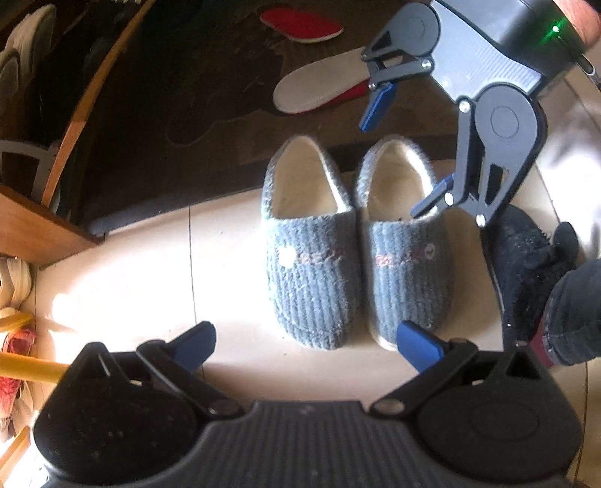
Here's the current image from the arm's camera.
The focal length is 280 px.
> Determine whether the dark rug at <180, 112> or the spot at pixel <383, 213> is closer to the camera.
spot at pixel <383, 213>
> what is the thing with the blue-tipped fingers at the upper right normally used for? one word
gripping
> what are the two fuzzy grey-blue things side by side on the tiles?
a pair of slippers
> i need the depth for the spot at pixel <240, 278>
(Unit: metres) Round it. Digits only.
0.36
> Give me the depth of the spot at pixel <395, 78>. (Unit: metres) Round it. Digits only.
0.17
> How far does the spot at pixel <400, 383> lie from the point of view of this shot? (Unit: metres) Round it. Digits only.
0.31
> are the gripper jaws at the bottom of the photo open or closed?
open
